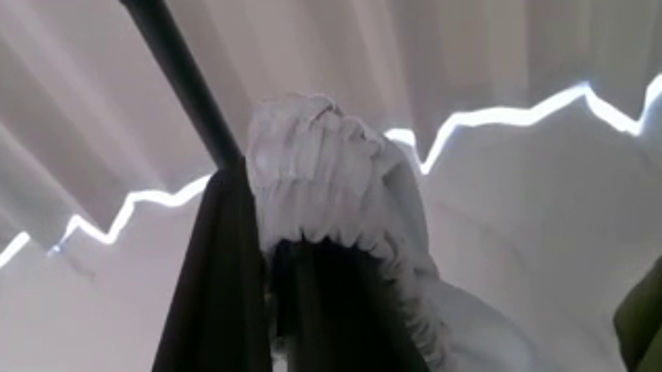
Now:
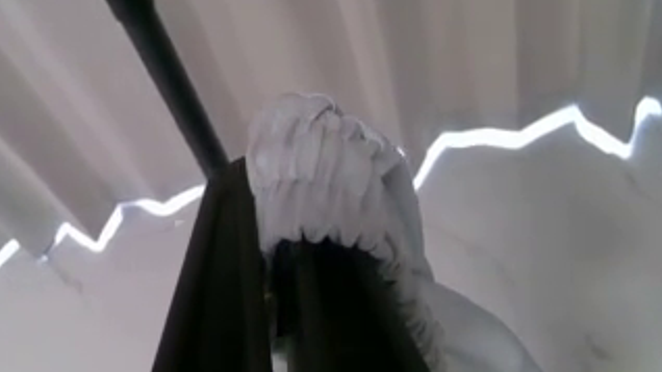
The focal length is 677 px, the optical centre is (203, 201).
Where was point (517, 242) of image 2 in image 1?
[530, 222]
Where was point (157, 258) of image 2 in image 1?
[168, 247]
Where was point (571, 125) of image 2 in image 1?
[582, 101]
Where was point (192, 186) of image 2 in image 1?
[201, 174]
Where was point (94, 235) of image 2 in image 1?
[105, 228]
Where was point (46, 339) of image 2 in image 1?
[59, 328]
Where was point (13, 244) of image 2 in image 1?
[23, 236]
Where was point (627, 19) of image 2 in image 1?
out of view
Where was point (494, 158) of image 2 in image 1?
[506, 136]
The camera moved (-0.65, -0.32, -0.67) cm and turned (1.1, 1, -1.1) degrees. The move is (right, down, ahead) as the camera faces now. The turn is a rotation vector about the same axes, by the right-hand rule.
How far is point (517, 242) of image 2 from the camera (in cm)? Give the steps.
In image 1: (530, 222)
Lens distortion: small
Without the rotation = (530, 222) rotated by (-1.1, -1, 1.1) degrees = (515, 241)
Disparity in x = 515 - 517 = -2 px, too small to triangulate
Estimated depth ≈ 135.4 cm
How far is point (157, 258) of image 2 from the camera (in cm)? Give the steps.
In image 1: (168, 247)
Lens distortion: small
Without the rotation = (168, 247) rotated by (-1.1, -1, 1.1) degrees = (155, 259)
Disparity in x = 155 - 157 = -2 px, too small to triangulate
Estimated depth ≈ 163.5 cm
